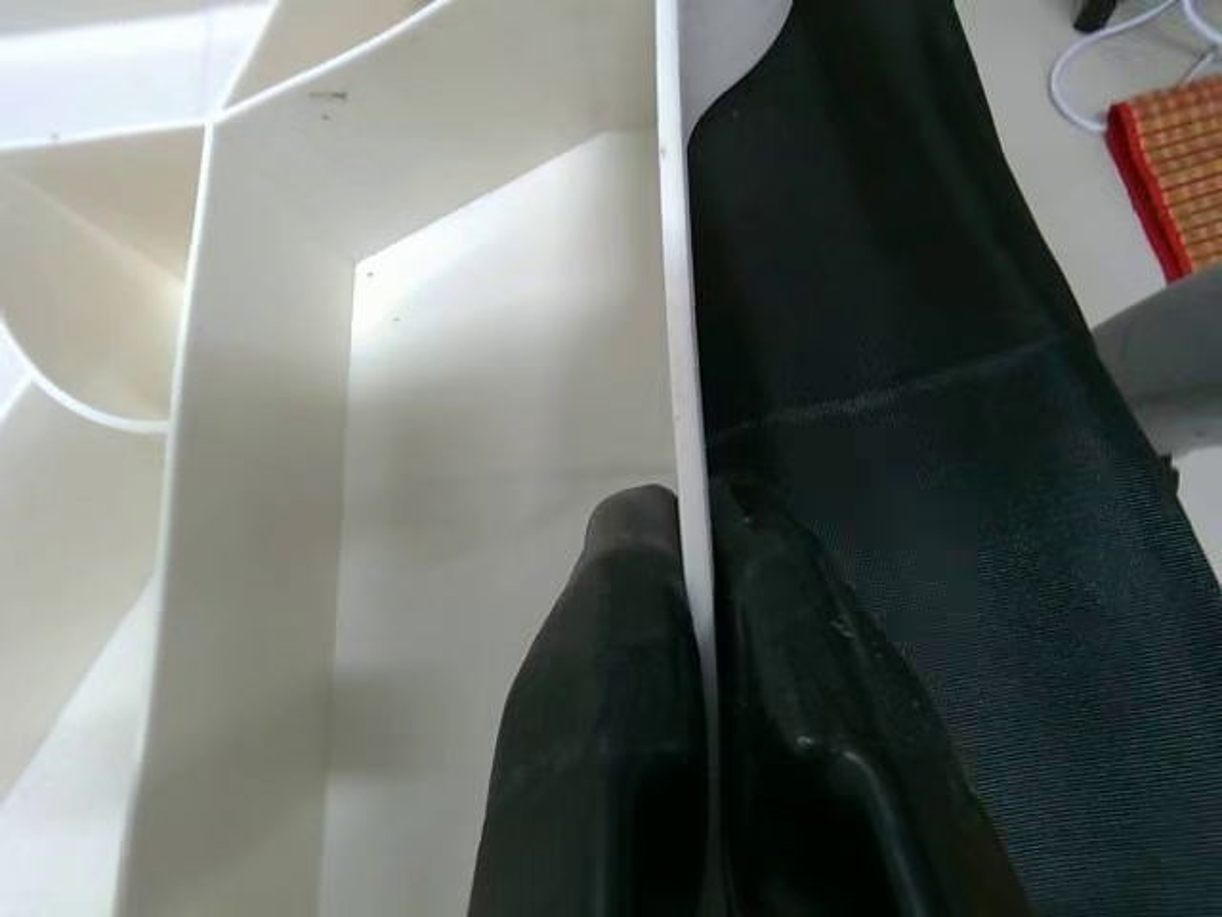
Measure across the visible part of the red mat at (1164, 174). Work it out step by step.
Real size: about 20.8 cm
Endpoints: (1164, 88), (1164, 274)
Size in pixels = 274 - 88 = 186 px
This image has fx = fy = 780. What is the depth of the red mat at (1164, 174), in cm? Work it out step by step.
Depth = focal length * real size / size in pixels = 780 * 20.8 / 186 = 87.2 cm
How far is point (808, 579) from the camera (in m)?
0.067
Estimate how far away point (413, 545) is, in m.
0.148
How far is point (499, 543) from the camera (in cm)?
14.1
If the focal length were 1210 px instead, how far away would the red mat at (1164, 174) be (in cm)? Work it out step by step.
Depth = focal length * real size / size in pixels = 1210 * 20.8 / 186 = 135.3 cm
